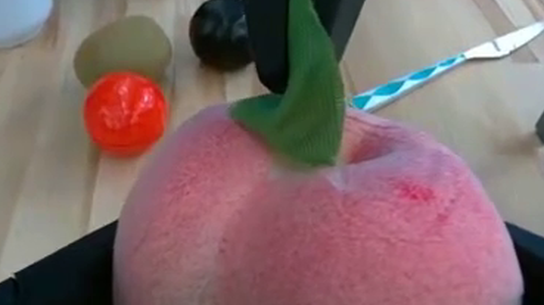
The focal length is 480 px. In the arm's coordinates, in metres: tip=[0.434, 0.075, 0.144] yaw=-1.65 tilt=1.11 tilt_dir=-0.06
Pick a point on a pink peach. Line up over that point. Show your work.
Pink peach: pixel (317, 270)
Going straight down, the gripper lands at: (315, 240)
Error right in the picture ≈ -0.002 m
Error up in the picture ≈ -0.027 m
Picture right, in the arm's axes = (cos(yaw), sin(yaw)) = (cos(-1.65), sin(-1.65)) = (-0.079, -0.997)
Picture up, in the arm's axes = (-sin(yaw), cos(yaw)) = (0.997, -0.079)
Move = error right × picture right + error up × picture up = -0.002 × (-0.079, -0.997) + (-0.027) × (0.997, -0.079) = (-0.027, 0.004) m
Target = tip + move = (0.434, 0.075) + (-0.027, 0.004) = (0.407, 0.079) m
Length of the move = √((-0.027)² + 0.004²) = 0.027 m
Lined up to begin with (within 0.02 m)? 0.027 ≥ 0.02, so no
